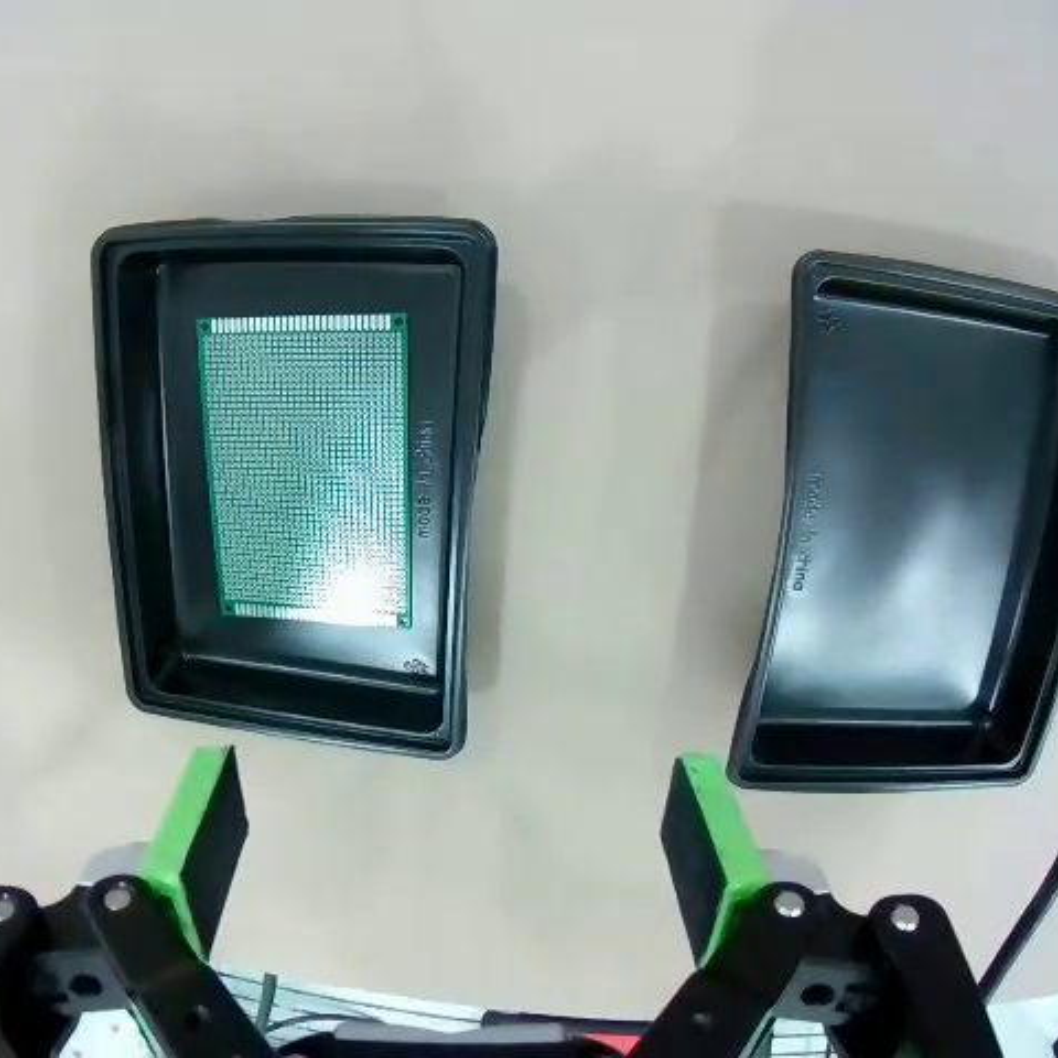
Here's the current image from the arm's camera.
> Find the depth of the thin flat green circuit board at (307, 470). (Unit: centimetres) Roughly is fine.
29 centimetres
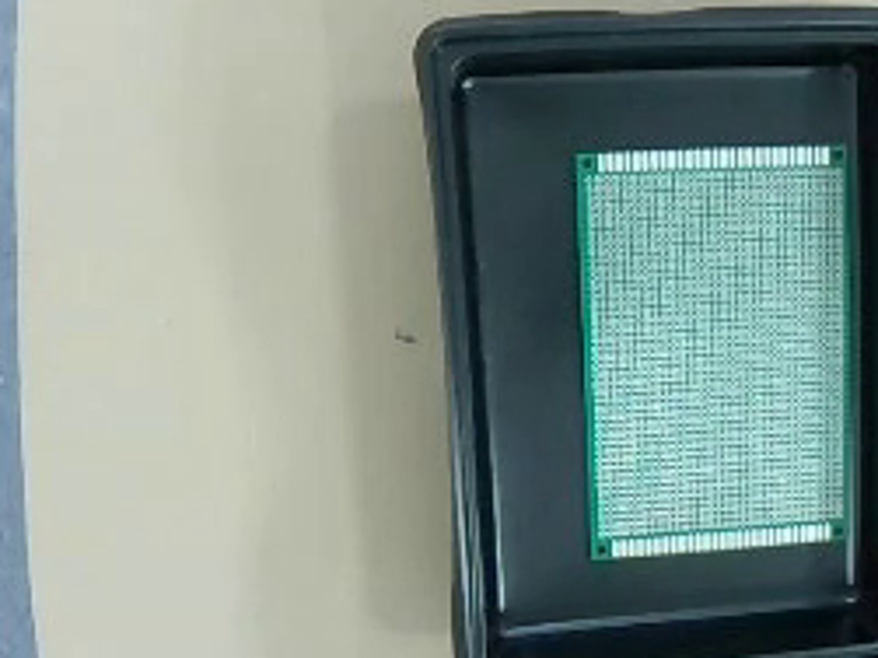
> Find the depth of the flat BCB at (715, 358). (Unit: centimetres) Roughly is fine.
36 centimetres
